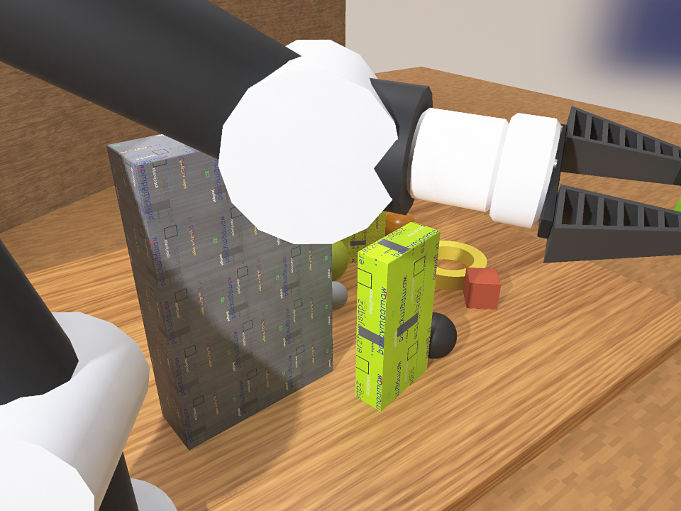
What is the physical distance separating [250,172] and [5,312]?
0.517 ft

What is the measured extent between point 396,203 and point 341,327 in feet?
1.424

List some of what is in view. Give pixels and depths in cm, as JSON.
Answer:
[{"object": "box", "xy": [217, 292], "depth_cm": 51.0}]

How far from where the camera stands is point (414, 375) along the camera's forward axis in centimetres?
64.8

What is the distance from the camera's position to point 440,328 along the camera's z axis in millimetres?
659

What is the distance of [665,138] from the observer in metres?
4.178

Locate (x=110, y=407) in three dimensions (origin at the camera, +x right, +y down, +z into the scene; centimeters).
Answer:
(-14.8, 9.8, 35.8)

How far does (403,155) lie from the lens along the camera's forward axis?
31.2 centimetres

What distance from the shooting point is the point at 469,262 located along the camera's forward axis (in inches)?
34.73

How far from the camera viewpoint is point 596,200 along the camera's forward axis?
29.8cm

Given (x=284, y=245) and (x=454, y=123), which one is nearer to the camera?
(x=454, y=123)

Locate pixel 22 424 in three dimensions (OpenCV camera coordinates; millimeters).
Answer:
(-176, 94, 308)

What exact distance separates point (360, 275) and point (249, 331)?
0.123 metres

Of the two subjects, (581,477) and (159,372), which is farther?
(581,477)

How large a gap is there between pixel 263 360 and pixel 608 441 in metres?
1.403

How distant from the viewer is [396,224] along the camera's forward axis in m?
0.914

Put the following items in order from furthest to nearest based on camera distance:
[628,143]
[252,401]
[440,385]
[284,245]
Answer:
1. [440,385]
2. [252,401]
3. [284,245]
4. [628,143]

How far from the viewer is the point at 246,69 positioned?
301mm
